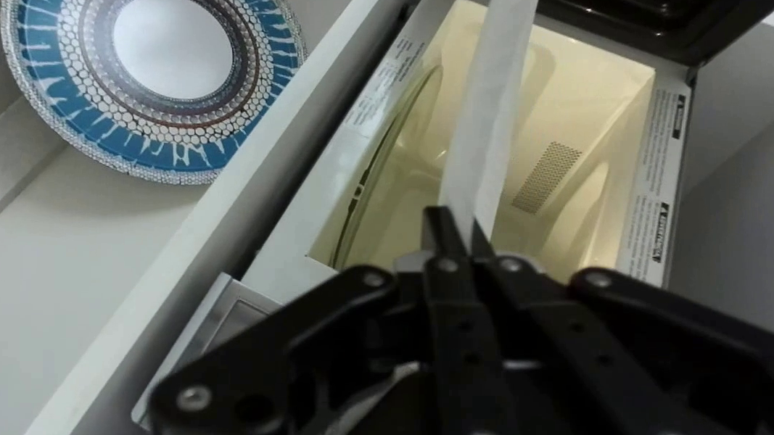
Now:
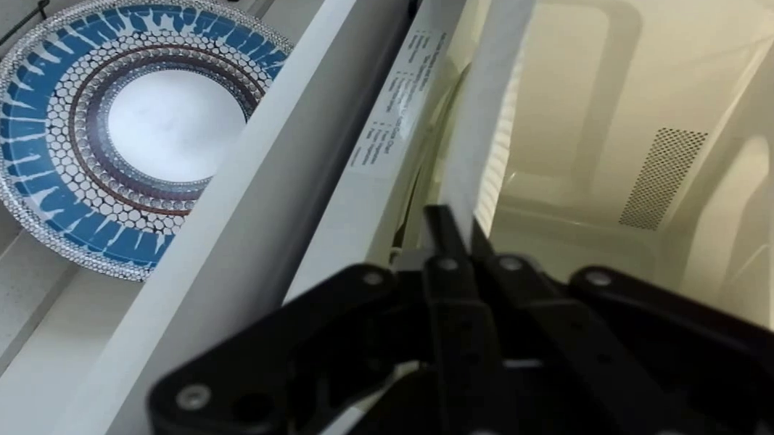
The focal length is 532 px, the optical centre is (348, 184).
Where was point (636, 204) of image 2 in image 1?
[525, 193]
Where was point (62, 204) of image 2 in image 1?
[66, 94]
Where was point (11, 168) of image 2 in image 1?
[24, 52]
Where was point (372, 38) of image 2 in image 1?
[374, 35]
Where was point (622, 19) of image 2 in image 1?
[544, 60]
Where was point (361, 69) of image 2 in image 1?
[362, 55]
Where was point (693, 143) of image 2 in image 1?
[571, 156]
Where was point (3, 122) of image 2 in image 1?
[21, 8]
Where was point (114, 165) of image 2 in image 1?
[115, 70]
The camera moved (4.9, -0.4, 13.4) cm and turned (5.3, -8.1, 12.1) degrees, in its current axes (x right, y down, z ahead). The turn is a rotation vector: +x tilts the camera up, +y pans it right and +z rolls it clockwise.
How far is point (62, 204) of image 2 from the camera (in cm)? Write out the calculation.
In image 1: (66, 94)
Lens distortion: small
With the camera's turn undone = (66, 94) rotated by (-5.3, 8.1, -12.1) degrees = (151, 197)
Disparity in x = 151 − 62 = 89 px
Pixels from centre = 151 − 348 = -197 px
Depth = (focal length × move right − pixels from centre × move ahead) ÷ disparity = (532 × 4.9 − (-197) × 13.4) ÷ 89 = (2606.8 − (-2639.8)) ÷ 89 = 5246.6 ÷ 89 = 59.0 cm
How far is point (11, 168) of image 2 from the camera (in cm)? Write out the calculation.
In image 1: (24, 52)
Lens distortion: small
With the camera's turn undone = (24, 52) rotated by (-5.3, 8.1, -12.1) degrees = (109, 167)
Disparity in x = 109 − 11 = 98 px
Pixels from centre = 109 − 348 = -239 px
Depth = (focal length × move right − pixels from centre × move ahead) ÷ disparity = (532 × 4.9 − (-239) × 13.4) ÷ 98 = (2606.8 − (-3202.6)) ÷ 98 = 5809.4 ÷ 98 = 59.3 cm
